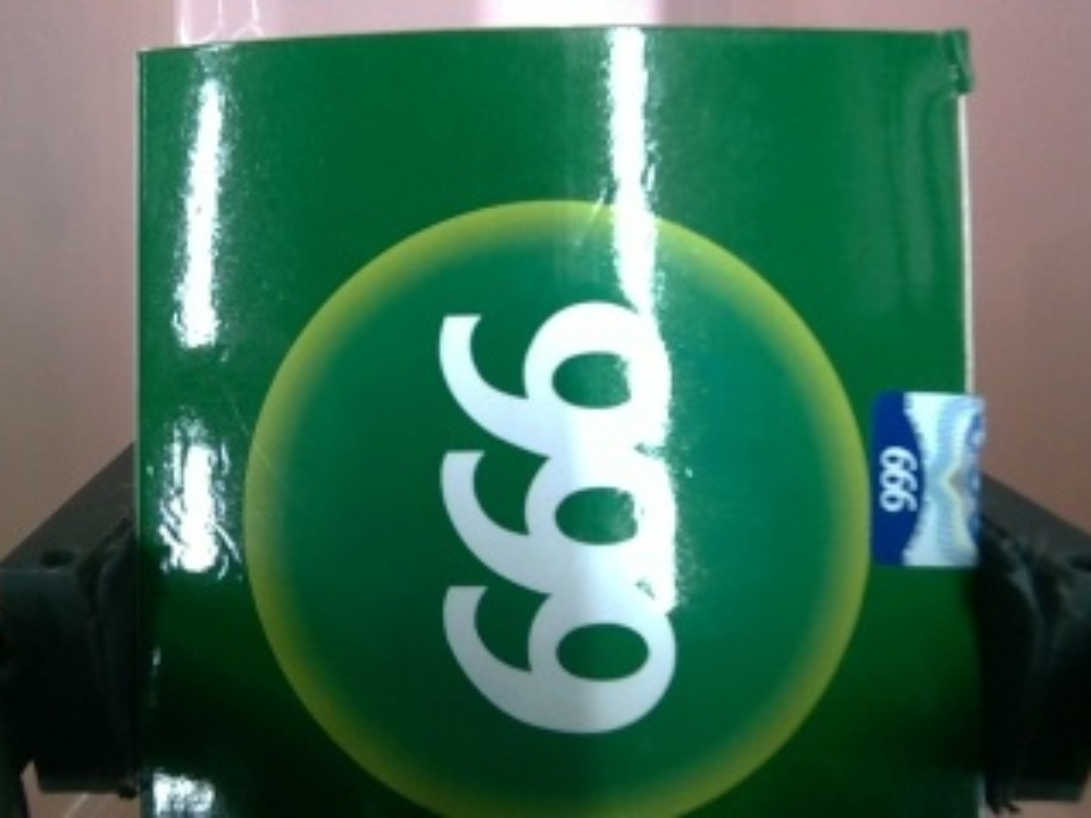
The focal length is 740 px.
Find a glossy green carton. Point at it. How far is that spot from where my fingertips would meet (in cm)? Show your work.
Where the fingertips would meet: pixel (514, 451), depth ≈ 11.2 cm
Glossy green carton: pixel (554, 274), depth ≈ 6.6 cm
Forward = object depth − fingertip depth = 6.6 − 11.2 = -4.6 cm
Right of the fingertips ≈ 0.0 cm
Down from the fingertips ≈ -1.9 cm
Total distance = √(forward² + right² + down²) = √((-4.6)² + 0.0² + (-1.9)²) = 5.0 cm
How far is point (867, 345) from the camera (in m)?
0.067
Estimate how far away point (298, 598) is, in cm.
6.8
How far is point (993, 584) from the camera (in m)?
0.067
